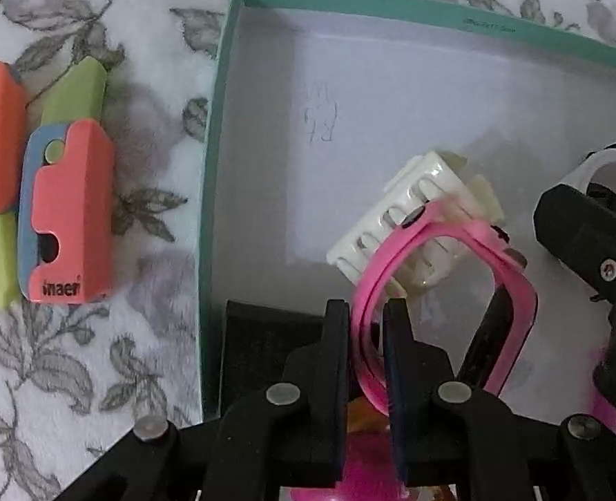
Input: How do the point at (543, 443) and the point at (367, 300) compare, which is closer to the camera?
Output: The point at (543, 443).
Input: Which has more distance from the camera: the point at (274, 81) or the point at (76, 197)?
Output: The point at (274, 81).
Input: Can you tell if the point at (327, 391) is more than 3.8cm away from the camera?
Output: Yep.
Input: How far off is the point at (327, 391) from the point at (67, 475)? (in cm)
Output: 13.7cm.
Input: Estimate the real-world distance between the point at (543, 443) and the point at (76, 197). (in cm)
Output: 15.5cm.
